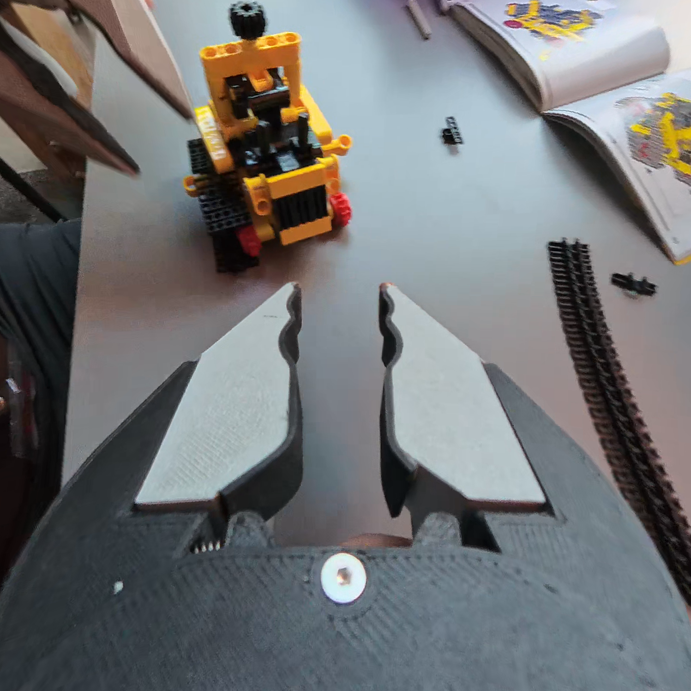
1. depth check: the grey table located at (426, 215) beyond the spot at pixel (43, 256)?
No
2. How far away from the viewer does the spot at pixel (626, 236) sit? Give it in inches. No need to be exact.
Approximately 8 inches
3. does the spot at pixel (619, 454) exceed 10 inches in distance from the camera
No
